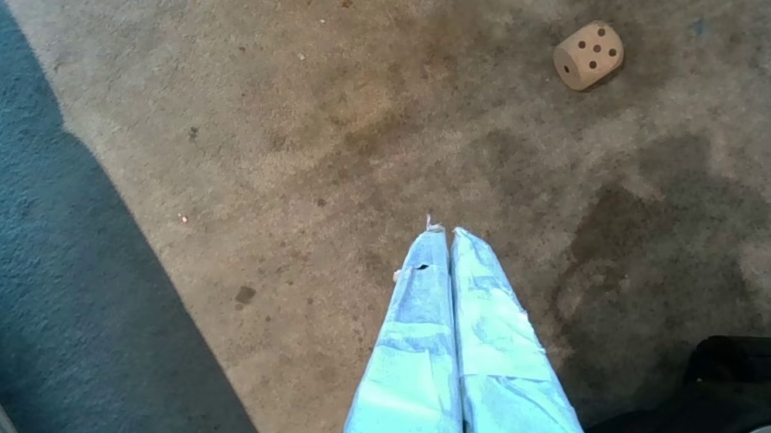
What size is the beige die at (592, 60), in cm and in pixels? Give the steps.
Real size ≈ 5.2 cm
Edges: (573, 33), (604, 77)
Size in pixels = √((604 - 573)² + (77 - 33)²) = 54 px
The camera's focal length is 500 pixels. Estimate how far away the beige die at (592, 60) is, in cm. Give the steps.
Depth = focal length × real size / size in pixels = 500 × 5.2 / 54 = 48.1 cm
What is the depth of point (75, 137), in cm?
56.4
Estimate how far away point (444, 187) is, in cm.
55.9
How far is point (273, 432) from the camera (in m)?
0.61
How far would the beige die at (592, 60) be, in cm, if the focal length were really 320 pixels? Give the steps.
Depth = focal length × real size / size in pixels = 320 × 5.2 / 54 = 30.8 cm
